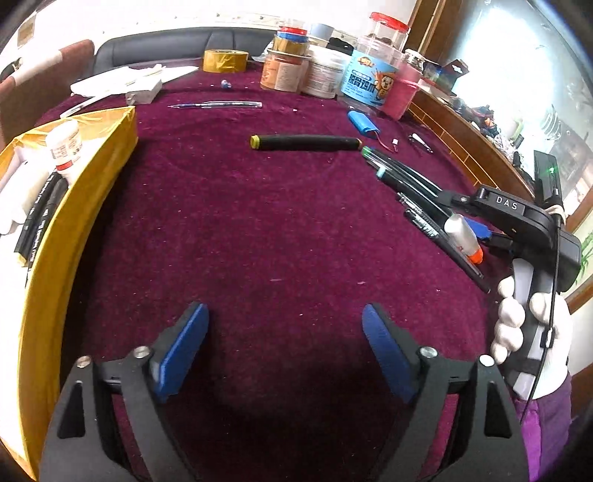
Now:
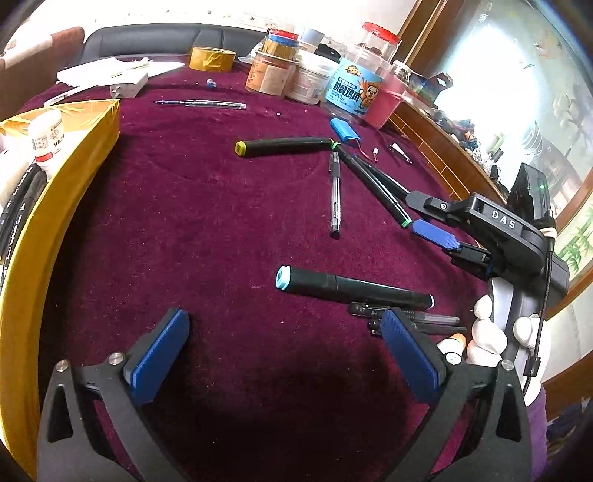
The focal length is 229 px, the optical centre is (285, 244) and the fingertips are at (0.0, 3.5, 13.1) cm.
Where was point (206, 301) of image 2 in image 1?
[225, 296]
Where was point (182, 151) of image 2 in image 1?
[200, 152]
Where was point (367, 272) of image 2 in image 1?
[388, 263]
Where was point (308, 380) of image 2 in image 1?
[325, 374]
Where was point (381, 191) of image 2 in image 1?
[401, 183]
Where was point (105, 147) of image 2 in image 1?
[123, 153]
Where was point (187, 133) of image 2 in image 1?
[204, 134]
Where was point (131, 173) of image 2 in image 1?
[150, 175]
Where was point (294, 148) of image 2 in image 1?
[311, 142]
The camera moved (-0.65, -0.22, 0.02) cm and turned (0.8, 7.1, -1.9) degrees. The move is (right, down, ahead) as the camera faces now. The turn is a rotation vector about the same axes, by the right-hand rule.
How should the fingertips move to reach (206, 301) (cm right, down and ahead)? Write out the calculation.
In image 1: (225, 296)
Lens distortion: too large to triangulate
Depth ≈ 11.9 cm
Right of the camera ≈ -4.4 cm
Down from the camera ≈ 3.2 cm
From the fingertips = (right, down, depth) - fingertips = (-4.4, 3.2, 11.9) - (0.0, 3.5, 13.1) = (-4.4, -0.3, -1.2) cm
Between the fingers? maybe
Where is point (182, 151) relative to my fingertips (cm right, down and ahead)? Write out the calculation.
In image 1: (200, 152)
Lens distortion: too large to triangulate
Depth ≈ 18.7 cm
Right of the camera ≈ -9.6 cm
Down from the camera ≈ -8.6 cm
From the fingertips = (right, down, depth) - fingertips = (-9.6, -8.6, 18.7) - (0.0, 3.5, 13.1) = (-9.6, -12.1, 5.6) cm
Between the fingers? no
